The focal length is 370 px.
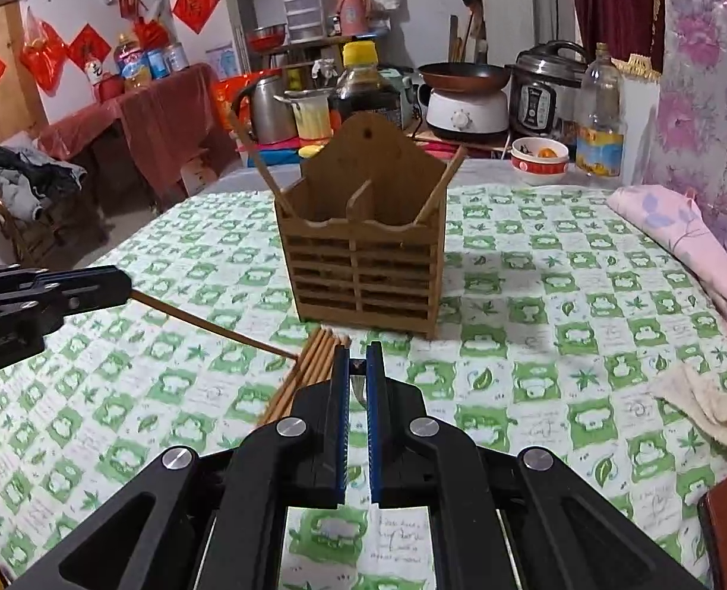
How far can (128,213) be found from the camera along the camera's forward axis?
6.644 feet

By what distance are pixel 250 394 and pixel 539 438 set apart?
9.47 inches

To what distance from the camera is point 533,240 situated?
461 millimetres

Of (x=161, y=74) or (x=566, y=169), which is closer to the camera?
(x=566, y=169)

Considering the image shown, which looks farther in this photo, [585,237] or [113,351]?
[585,237]

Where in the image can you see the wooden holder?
(367, 263)

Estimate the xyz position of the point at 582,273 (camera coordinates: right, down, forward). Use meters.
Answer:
(0.267, -0.021, 0.388)

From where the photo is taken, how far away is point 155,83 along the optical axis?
143.4 cm

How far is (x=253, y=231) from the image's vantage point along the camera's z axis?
1.839 ft

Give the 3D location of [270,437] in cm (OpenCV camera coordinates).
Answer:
(-2.1, 3.3, 7.8)

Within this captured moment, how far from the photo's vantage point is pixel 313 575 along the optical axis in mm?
178

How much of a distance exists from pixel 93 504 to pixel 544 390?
1.262ft

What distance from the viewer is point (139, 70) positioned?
4.451ft

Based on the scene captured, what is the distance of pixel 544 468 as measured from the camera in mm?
65

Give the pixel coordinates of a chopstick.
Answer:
[216,329]

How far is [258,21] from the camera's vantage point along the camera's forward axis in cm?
202.9

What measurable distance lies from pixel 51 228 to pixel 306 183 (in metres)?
1.930

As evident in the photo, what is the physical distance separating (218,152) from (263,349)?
217.3 centimetres

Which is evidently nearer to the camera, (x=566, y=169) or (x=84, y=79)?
(x=566, y=169)
